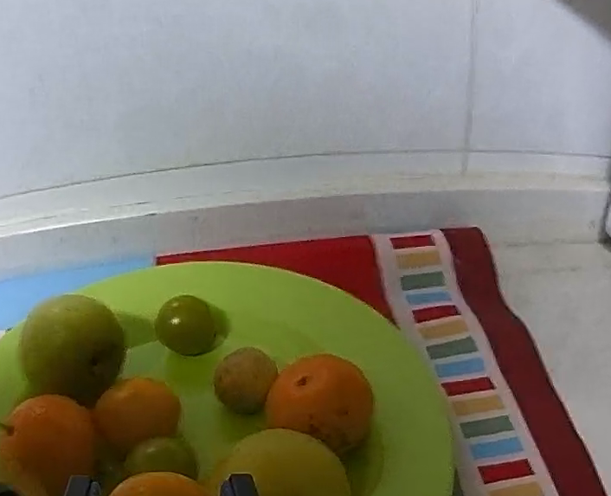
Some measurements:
Point (358, 389) lies at roughly 7.6 in from the camera.
Point (217, 235) lies at roughly 12.2 in from the camera.
Point (361, 138) lies at roughly 12.5 in from the camera.
Point (598, 225) lies at roughly 14.3 in from the camera.
Point (413, 193) lies at roughly 12.7 in from the camera.
Point (402, 425) lies at roughly 8.0 in from the camera.
The distance between the lens and point (148, 310) is 10.4 in.
The vector from point (598, 225) to point (217, 235) has a length of 11.1 in.
